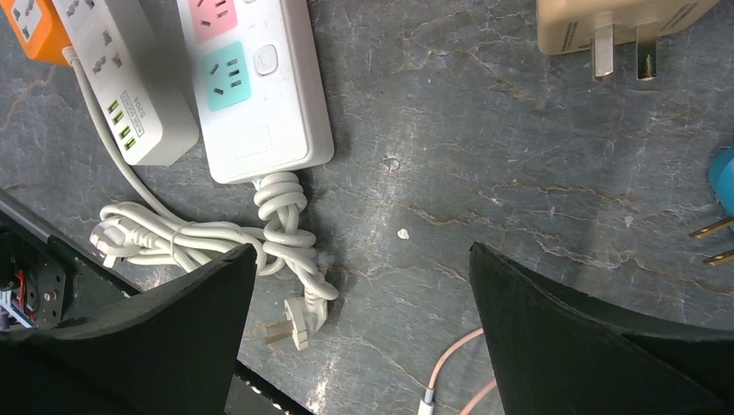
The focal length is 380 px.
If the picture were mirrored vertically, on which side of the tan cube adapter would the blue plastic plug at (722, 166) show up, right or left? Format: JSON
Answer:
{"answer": "right"}
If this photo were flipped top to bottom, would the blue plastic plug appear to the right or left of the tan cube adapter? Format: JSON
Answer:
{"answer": "right"}
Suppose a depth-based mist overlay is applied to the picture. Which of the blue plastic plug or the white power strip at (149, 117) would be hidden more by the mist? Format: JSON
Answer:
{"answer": "the white power strip"}
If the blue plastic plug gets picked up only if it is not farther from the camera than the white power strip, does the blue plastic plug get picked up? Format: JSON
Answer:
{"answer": "yes"}
